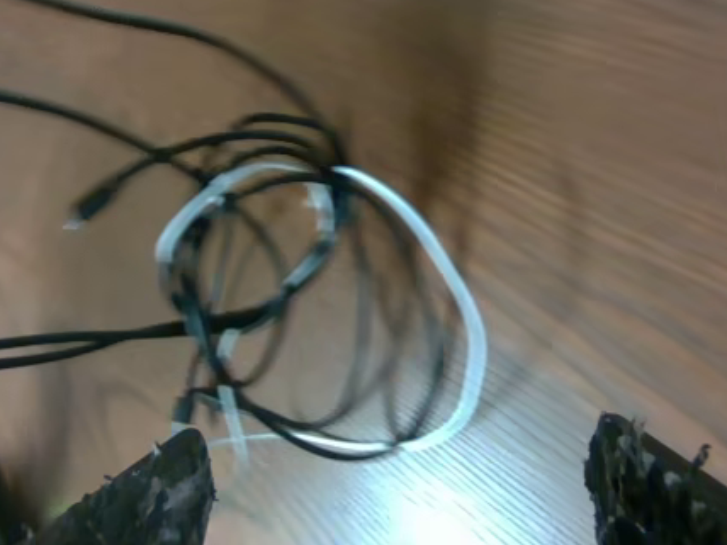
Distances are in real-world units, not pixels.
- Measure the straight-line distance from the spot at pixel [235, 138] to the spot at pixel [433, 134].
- Straight-line distance, the spot at pixel [235, 138] to the spot at pixel [433, 134]: 17.2 centimetres.
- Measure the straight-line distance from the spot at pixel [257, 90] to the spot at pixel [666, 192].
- Straight-line distance, the spot at pixel [257, 90] to the spot at pixel [666, 192]: 29.6 centimetres.
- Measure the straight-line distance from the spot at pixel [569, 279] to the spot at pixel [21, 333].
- Straight-line distance, the spot at pixel [569, 279] to the spot at pixel [21, 333]: 54.3 centimetres.
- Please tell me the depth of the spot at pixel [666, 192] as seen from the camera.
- The spot at pixel [666, 192] is at a depth of 25.7 centimetres.
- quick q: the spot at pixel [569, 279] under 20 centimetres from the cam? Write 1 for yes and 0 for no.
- 0
